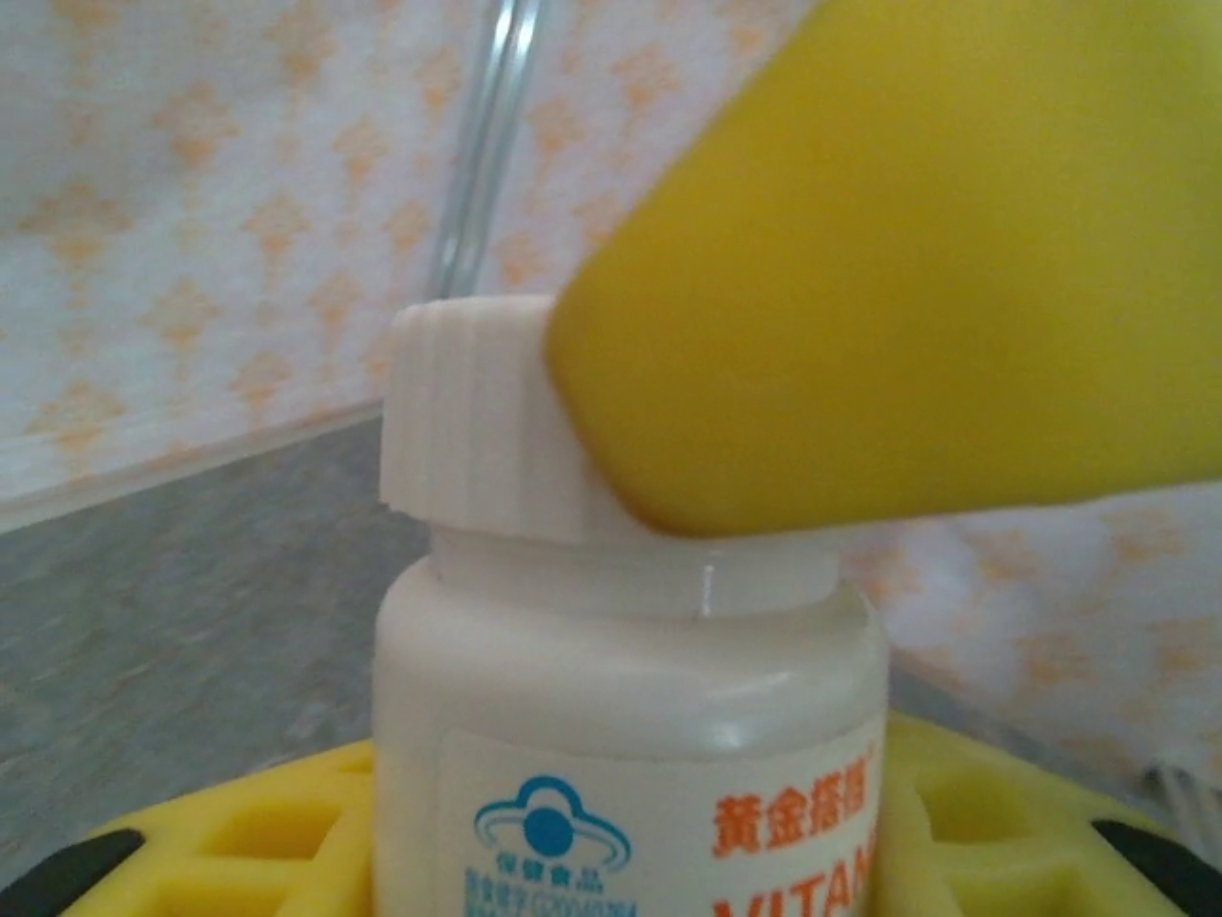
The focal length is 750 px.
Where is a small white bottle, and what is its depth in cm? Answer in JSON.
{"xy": [631, 717], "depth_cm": 5.1}
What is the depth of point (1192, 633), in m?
0.555
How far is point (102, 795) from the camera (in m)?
0.310
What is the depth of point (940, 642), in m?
0.637
